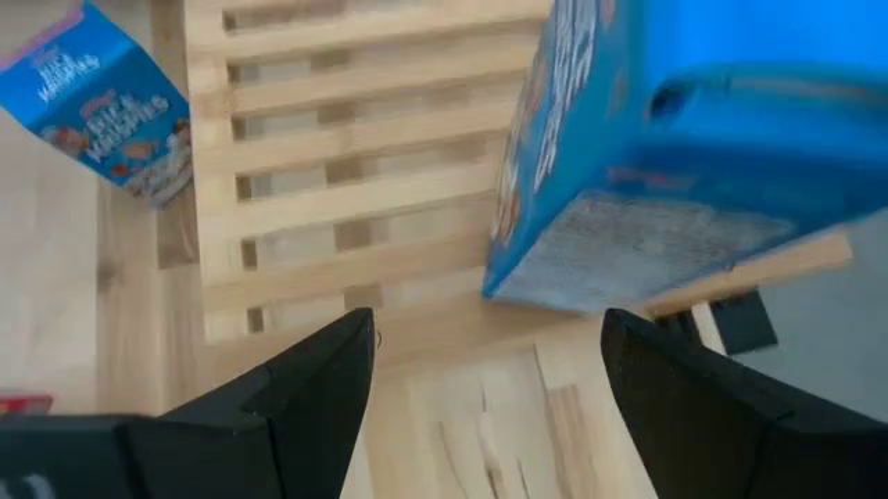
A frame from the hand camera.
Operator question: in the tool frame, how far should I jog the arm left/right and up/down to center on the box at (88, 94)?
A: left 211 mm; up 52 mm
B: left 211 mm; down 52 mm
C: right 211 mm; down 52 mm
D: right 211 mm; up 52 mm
A
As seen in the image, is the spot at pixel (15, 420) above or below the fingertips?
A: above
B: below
B
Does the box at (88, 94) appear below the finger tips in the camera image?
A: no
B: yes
A
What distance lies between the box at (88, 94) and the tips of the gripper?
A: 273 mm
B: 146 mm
A
